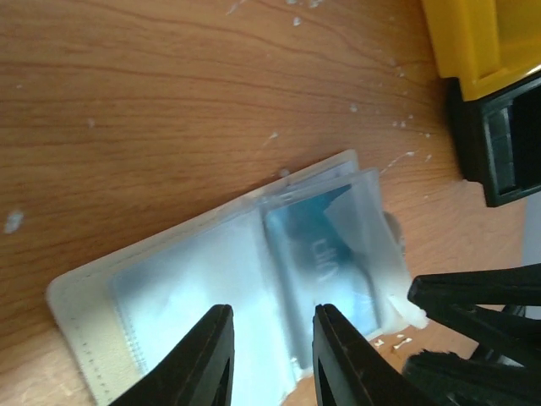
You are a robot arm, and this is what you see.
estimated 3D distance, the spot at pixel 14,241 to the spot at pixel 187,295:
0.056 meters
the spot at pixel 187,295 observed depth:
0.121 meters
the spot at pixel 14,241 compared to the spot at pixel 456,282, nearer:
the spot at pixel 14,241
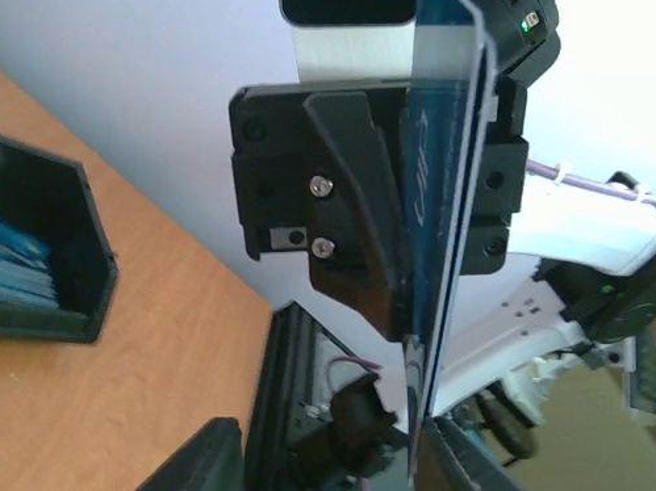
estimated 3D distance, the spot at pixel 388,385 to the spot at pixel 594,71:
0.474 meters
the spot at pixel 396,170 observed depth:
0.144 meters
the spot at pixel 388,385 compared to the spot at pixel 372,271, nearer:
the spot at pixel 372,271
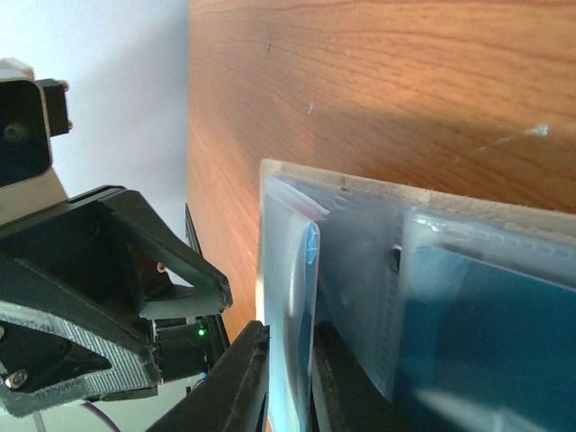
estimated 3D distance, the spot at pixel 30,288 to the spot at pixel 471,233:
0.134 meters
the spot at pixel 171,37 observed depth:
0.531 meters
the spot at pixel 414,207 compared to the spot at pixel 525,209, nearer:
the spot at pixel 525,209
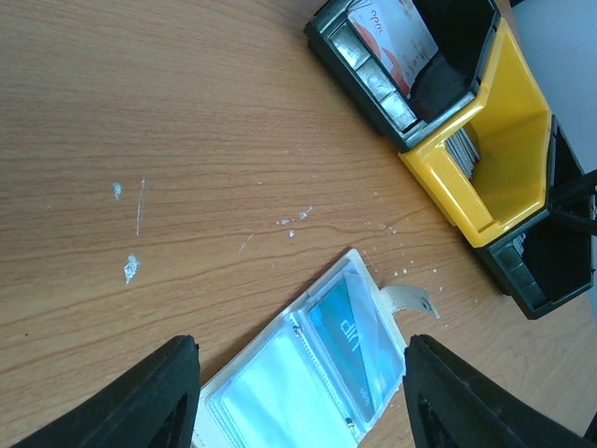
estimated 3D distance, the spot at pixel 268,434 to the spot at pixel 264,18:
0.268 meters
the spot at pixel 178,429 observed depth:
0.083 meters
the spot at pixel 268,434 compared to the spot at pixel 264,18, nearer:
the spot at pixel 268,434
